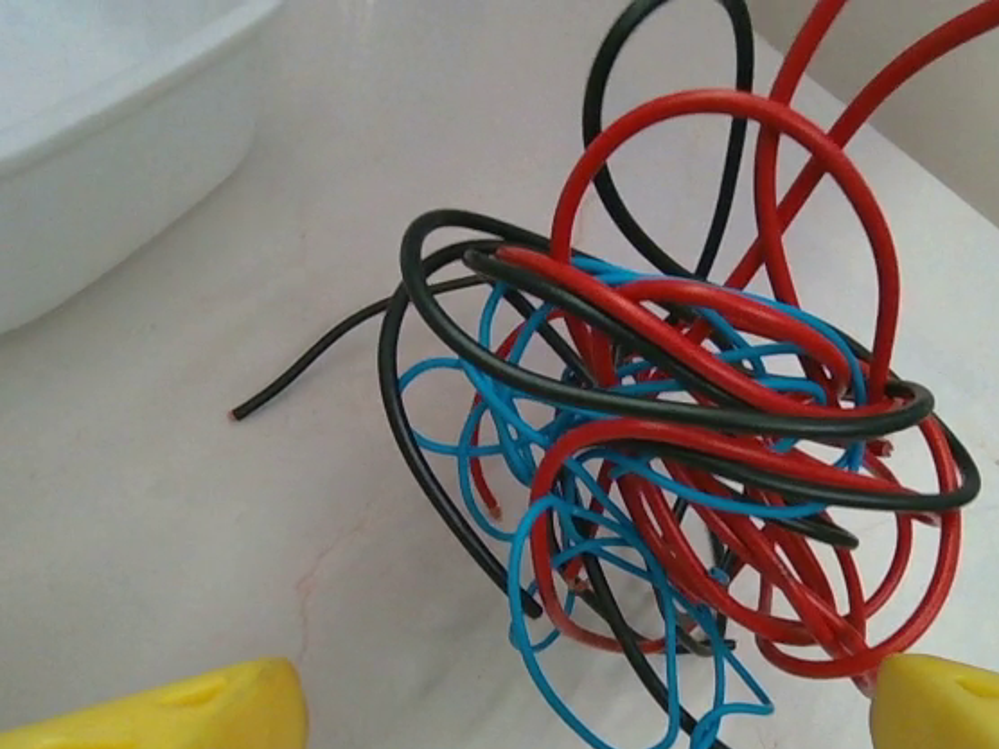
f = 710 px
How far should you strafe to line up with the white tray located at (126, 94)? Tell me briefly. Best guess: 9.8 cm to the left.
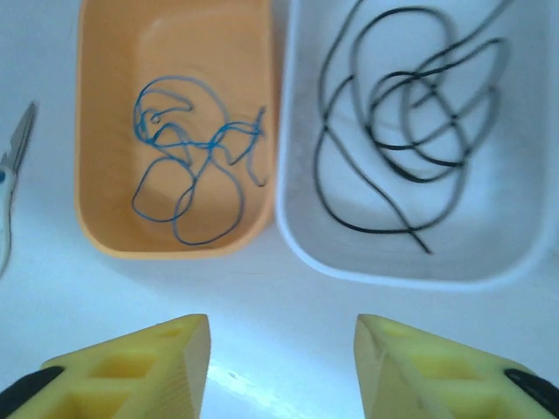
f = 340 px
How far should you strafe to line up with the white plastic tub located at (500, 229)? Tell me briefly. Best guess: 15.0 cm to the right.
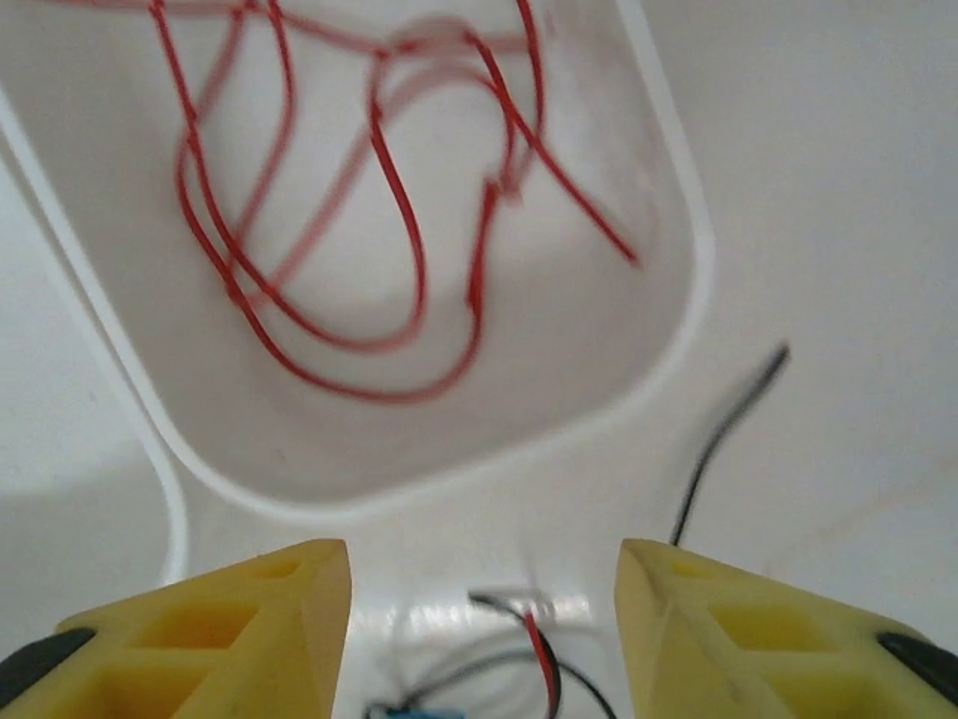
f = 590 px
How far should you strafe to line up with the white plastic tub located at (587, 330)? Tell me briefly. Best guess: 3.8 cm to the right.
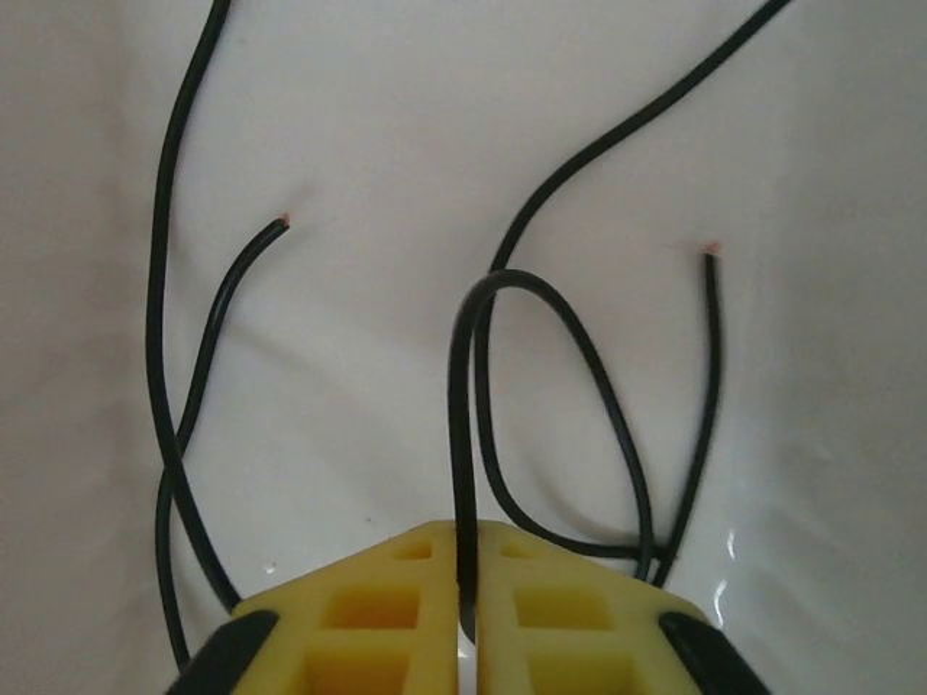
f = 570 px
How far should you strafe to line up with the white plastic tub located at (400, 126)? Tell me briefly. Best guess: 1.5 cm to the left.
